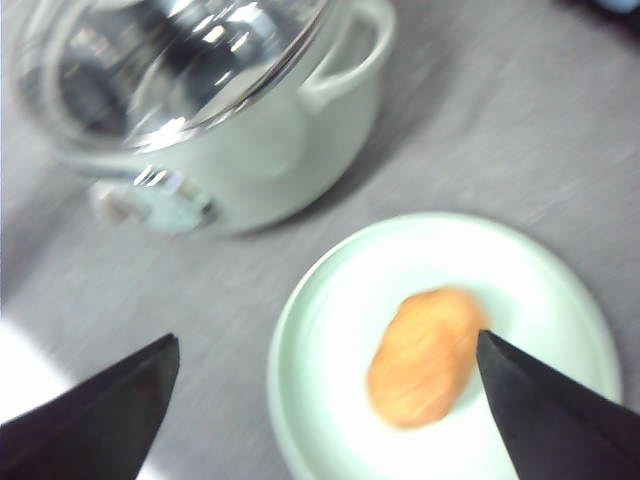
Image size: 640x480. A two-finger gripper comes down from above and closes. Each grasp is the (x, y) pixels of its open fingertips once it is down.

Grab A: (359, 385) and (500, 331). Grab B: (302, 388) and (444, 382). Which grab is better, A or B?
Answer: A

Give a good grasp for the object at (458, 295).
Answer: [[372, 332], [488, 389]]

